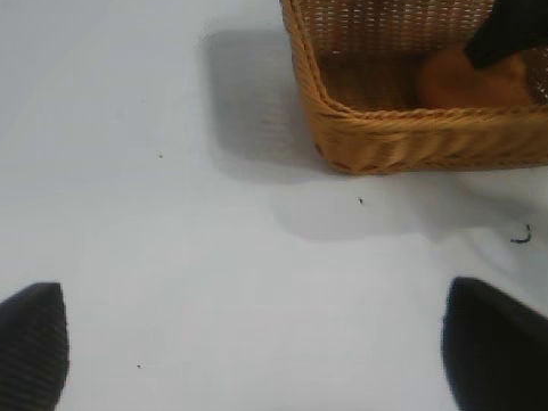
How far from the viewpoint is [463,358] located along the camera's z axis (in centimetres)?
11.6

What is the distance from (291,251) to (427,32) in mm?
272

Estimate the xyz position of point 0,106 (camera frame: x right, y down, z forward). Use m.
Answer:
(-0.231, -0.084, 0.495)

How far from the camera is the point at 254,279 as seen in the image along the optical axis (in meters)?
0.413

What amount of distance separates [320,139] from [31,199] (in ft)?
0.730

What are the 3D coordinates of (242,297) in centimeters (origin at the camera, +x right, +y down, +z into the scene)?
(-2.2, 6.3, 40.3)

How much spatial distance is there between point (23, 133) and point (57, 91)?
0.183 feet

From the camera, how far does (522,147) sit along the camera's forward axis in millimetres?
466

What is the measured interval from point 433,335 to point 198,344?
0.157 metres

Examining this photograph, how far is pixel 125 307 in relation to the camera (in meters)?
0.391

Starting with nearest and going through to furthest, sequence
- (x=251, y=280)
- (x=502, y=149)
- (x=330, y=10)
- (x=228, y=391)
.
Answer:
(x=228, y=391) → (x=251, y=280) → (x=502, y=149) → (x=330, y=10)

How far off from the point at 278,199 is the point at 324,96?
9.3cm

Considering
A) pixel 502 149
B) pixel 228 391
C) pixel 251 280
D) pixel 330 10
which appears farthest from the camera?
pixel 330 10

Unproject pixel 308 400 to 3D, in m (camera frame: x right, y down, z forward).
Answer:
(0.021, 0.120, 0.365)

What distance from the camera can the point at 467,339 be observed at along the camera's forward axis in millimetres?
113

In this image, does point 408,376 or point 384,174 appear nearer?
point 408,376

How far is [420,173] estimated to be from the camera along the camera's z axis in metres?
0.487

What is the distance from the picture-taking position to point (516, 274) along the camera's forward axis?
0.438 m

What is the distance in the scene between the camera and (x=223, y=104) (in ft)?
1.724

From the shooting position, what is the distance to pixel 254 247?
430 millimetres

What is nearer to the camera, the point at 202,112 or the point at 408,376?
the point at 408,376

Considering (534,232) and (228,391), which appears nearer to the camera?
(228,391)

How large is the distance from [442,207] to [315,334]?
0.156 metres
